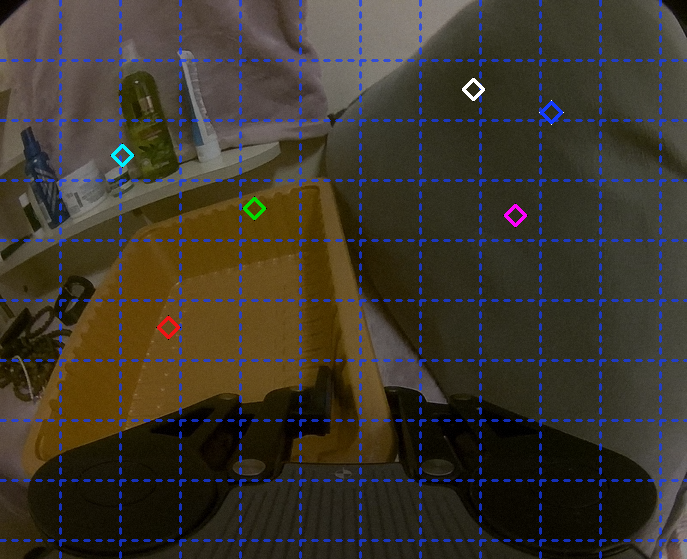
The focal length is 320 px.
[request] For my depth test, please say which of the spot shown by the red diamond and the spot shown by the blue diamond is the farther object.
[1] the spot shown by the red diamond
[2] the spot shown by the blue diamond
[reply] [1]
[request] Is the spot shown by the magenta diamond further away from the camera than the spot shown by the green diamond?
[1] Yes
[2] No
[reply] [2]
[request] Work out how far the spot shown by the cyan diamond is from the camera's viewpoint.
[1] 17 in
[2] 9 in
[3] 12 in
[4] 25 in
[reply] [3]
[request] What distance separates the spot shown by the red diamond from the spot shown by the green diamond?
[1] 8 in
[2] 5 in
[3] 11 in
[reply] [2]
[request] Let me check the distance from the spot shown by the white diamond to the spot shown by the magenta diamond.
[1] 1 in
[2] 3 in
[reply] [2]
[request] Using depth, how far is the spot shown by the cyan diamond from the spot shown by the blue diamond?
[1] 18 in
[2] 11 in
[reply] [1]
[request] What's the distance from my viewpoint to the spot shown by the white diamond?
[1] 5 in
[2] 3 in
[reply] [1]
